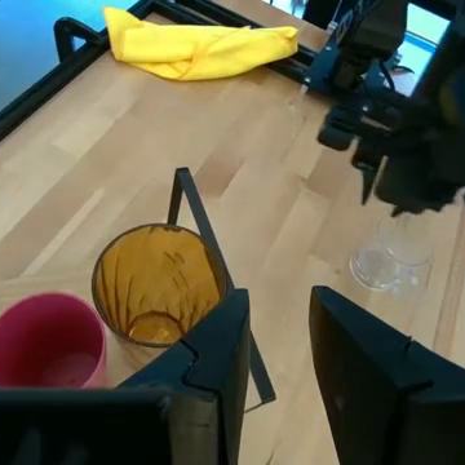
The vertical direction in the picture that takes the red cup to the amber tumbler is up.
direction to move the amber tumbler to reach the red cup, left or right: left
